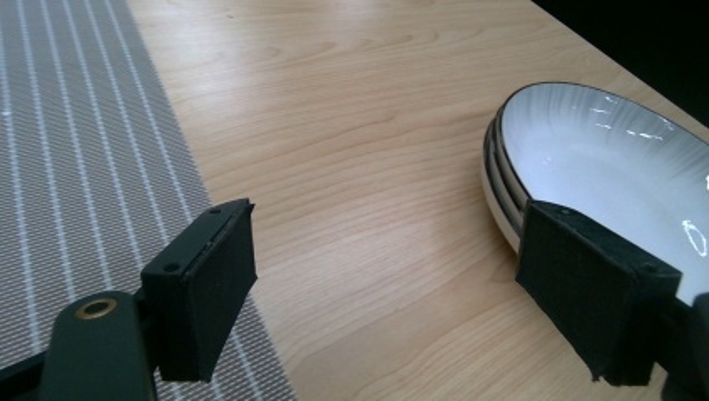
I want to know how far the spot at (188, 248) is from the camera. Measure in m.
0.072 m
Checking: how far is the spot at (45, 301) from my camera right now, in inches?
5.6 in
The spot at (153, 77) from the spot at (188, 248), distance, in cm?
20.4 cm
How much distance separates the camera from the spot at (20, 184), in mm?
167 mm
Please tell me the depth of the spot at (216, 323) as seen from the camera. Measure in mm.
74 mm
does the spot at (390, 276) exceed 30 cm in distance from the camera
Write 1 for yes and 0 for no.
0
